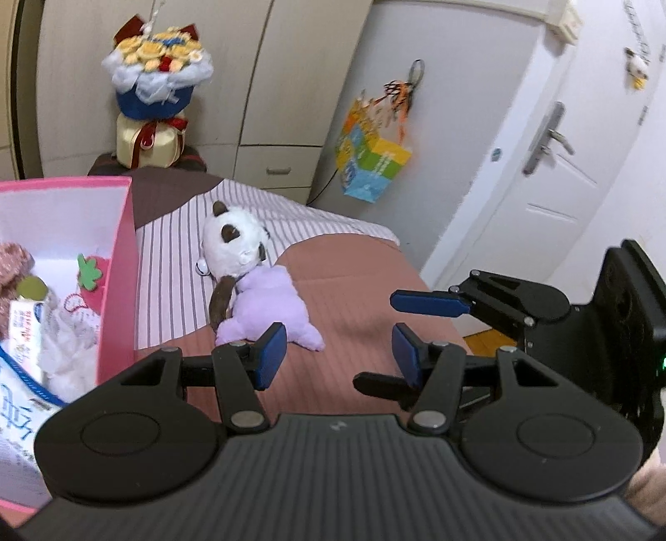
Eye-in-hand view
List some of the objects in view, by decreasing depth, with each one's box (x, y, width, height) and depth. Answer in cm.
beige wardrobe: [37, 0, 335, 202]; 96.6 cm
colorful shopping bag: [335, 94, 77, 109]; 74.7 cm
cream gift box: [117, 114, 70, 55]; 63.6 cm
flower bouquet: [102, 8, 111, 113]; 47.8 cm
panda plush toy: [196, 201, 73, 129]; 30.4 cm
pink plush toy: [216, 265, 109, 86]; 30.2 cm

